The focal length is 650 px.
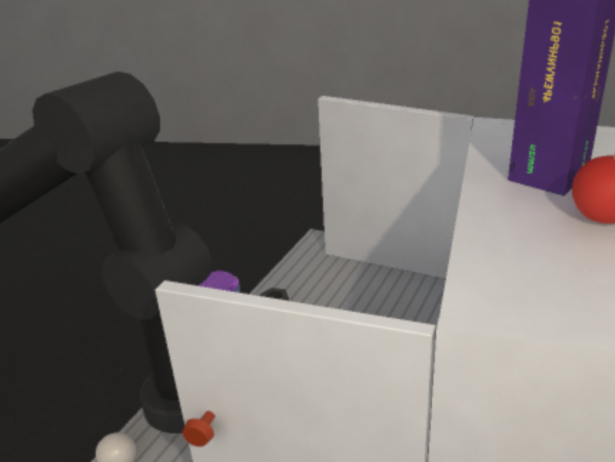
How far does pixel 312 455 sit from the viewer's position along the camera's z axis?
1.930ft

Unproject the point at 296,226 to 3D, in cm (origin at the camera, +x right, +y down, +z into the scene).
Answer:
(-3.8, -1.8, 298.0)

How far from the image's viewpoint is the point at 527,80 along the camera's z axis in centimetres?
64.0

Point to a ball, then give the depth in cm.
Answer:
(115,451), 71.2 cm

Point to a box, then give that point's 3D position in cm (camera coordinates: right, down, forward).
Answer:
(562, 82), at (25.0, -14.6, 61.5)

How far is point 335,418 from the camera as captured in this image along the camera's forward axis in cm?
55.4

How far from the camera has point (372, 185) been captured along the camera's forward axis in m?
0.992

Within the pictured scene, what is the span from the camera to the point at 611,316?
1.572 ft

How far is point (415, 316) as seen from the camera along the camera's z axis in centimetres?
93.4

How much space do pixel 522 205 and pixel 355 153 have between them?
0.374m

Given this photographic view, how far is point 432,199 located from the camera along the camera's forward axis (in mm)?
957

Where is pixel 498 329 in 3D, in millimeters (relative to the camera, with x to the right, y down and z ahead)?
(145, 75, 475)

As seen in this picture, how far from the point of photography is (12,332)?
2419mm
